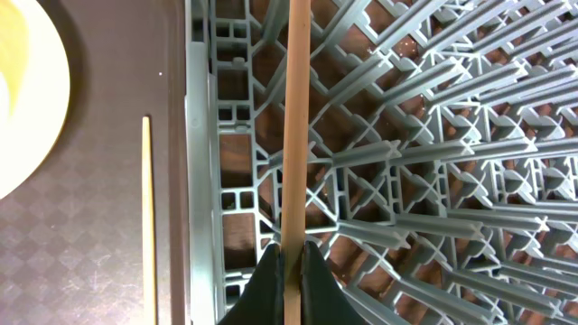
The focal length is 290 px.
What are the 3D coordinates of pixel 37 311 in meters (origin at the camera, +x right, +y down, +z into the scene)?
(-0.166, 0.100, 0.194)

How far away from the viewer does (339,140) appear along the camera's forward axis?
0.254m

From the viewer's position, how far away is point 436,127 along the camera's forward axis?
26.7cm

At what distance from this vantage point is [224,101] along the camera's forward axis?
22.4 centimetres

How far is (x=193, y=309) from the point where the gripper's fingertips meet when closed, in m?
0.061

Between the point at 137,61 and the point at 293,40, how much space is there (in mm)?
184

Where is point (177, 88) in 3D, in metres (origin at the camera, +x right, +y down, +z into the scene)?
(-0.084, -0.056, 0.226)

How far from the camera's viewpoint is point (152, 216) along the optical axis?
0.216 meters

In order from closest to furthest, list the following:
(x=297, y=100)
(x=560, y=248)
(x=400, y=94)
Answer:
(x=297, y=100), (x=400, y=94), (x=560, y=248)

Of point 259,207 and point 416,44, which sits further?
point 416,44

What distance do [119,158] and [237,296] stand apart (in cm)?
13.3

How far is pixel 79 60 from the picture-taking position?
0.216 metres

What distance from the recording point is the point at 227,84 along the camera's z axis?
0.762 ft

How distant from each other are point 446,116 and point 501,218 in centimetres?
10.5

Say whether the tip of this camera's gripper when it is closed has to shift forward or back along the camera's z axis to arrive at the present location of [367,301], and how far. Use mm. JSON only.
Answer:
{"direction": "forward", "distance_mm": 108}

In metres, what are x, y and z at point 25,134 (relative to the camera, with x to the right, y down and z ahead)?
(-0.176, -0.018, 0.196)

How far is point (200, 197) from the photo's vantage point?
133mm

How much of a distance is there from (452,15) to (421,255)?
227 millimetres

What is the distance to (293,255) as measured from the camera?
8.8 centimetres

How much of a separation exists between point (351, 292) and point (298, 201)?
0.160 meters

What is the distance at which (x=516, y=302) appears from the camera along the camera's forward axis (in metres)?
0.205

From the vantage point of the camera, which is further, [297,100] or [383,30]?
[383,30]

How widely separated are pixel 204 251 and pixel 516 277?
0.286m

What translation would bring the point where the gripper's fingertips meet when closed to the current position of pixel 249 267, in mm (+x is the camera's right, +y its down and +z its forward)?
(-27, 46, 126)

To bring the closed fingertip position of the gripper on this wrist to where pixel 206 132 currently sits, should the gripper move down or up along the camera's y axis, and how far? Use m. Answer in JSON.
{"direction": "up", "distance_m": 0.048}

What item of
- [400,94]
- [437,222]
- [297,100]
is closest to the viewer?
[297,100]

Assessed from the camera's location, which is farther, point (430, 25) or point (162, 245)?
point (430, 25)
